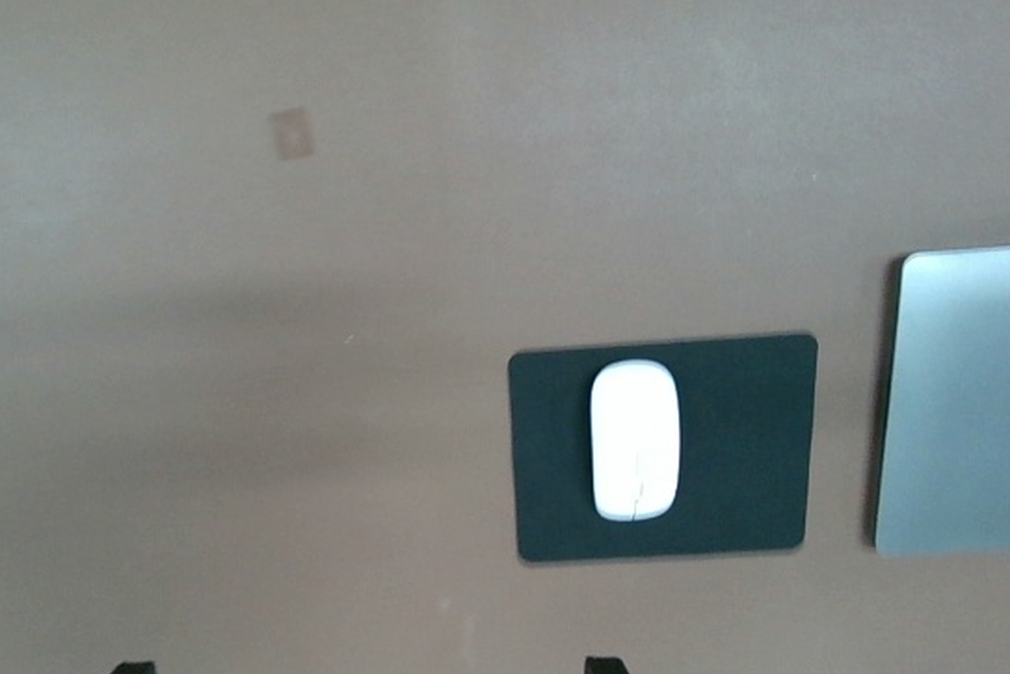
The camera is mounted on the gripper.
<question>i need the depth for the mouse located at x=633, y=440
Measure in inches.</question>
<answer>approximately 19.0 in</answer>
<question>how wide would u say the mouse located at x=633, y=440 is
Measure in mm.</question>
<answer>approximately 60 mm</answer>
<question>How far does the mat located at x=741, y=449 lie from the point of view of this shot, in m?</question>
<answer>approximately 0.500 m</answer>
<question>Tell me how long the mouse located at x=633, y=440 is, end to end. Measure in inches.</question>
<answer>approximately 4.5 in</answer>
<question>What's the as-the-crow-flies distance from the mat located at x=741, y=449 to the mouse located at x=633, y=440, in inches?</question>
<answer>approximately 3.3 in</answer>
